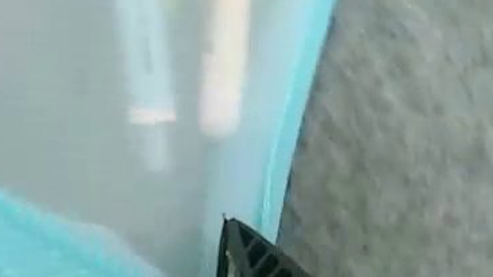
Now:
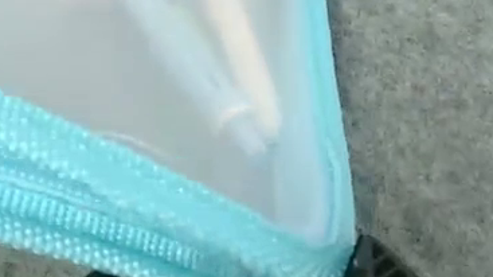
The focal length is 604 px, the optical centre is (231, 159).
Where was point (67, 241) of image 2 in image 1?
moved
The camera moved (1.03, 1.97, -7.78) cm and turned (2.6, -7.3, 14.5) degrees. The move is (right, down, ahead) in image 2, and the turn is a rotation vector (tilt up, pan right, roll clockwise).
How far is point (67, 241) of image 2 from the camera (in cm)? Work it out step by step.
Match in image 1: it moved, so can't triangulate
Estimated depth ≈ 9.8 cm
